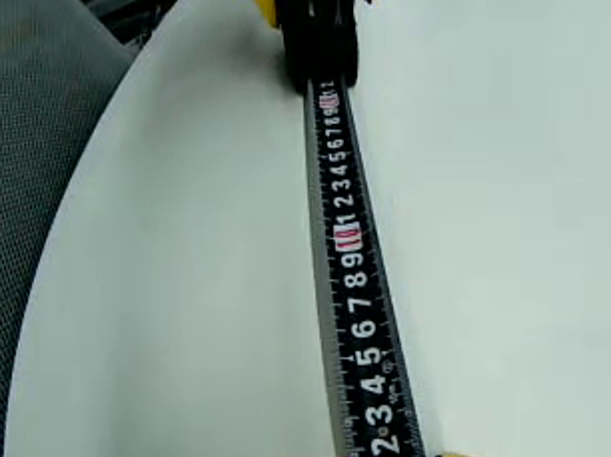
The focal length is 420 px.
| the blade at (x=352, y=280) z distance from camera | 15 cm |
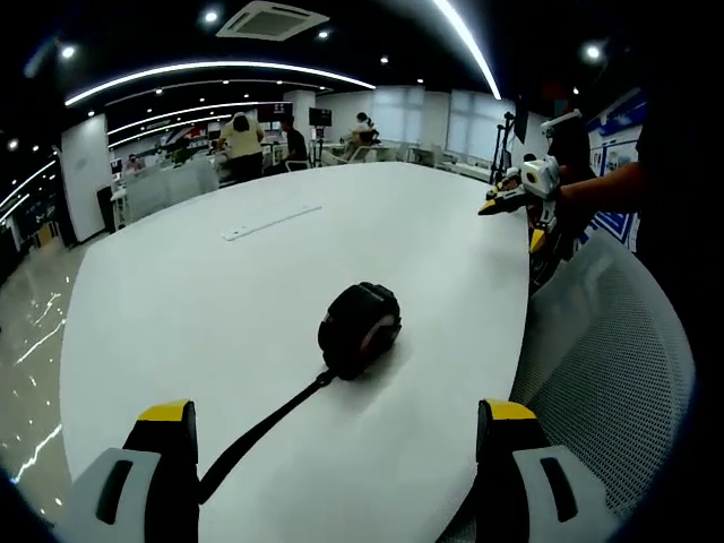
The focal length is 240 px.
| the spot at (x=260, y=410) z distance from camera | 20 cm |
